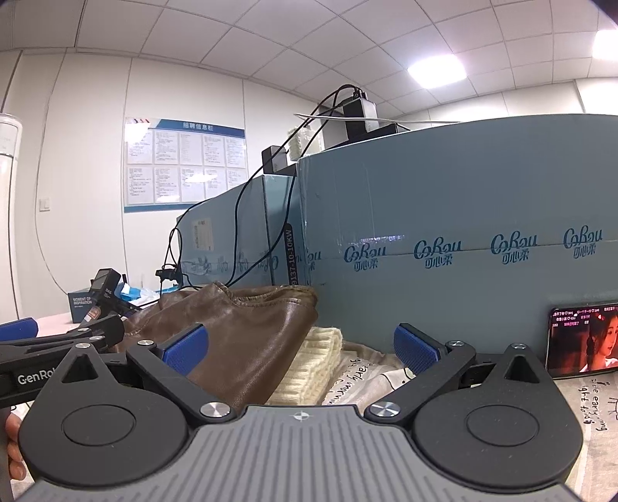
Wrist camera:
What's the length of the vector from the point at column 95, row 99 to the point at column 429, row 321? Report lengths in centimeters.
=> 259.3 cm
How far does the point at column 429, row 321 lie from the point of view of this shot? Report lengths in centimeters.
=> 30.0 cm
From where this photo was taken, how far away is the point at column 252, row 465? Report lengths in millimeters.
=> 40 mm
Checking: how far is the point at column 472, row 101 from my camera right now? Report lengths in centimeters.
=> 296.8 cm
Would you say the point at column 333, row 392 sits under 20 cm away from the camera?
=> no
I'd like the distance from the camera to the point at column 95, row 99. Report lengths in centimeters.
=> 161.5 cm
